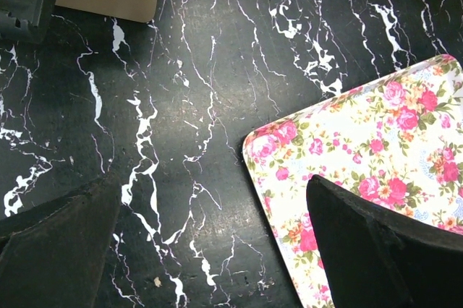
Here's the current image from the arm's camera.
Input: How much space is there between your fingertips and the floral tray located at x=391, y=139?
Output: 30.4 centimeters
